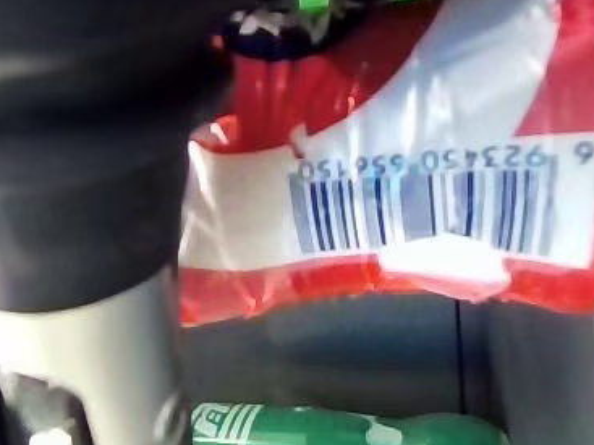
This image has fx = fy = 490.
Input: Tell me the distance from the viewpoint to the surface at 282,99. I need it in inches. A rough figure will do.
Output: About 3 in.
Input: Tell me how far it is between the surface at 222,78 and the surface at 80,429. I need it in inches. A rough figure will do.
Output: About 2 in.
Input: How far is the surface at 292,149 located from the surface at 437,159? I need it in inches. A rough figure will do.
Output: About 1 in.
Input: What distance is the surface at 580,105 from the camera at? I need it in inches. A rough figure will do.
Output: About 3 in.
Input: How far away does the surface at 572,52 sit from the point where this was shot? I need it in inches. A rough figure will do.
Output: About 3 in.
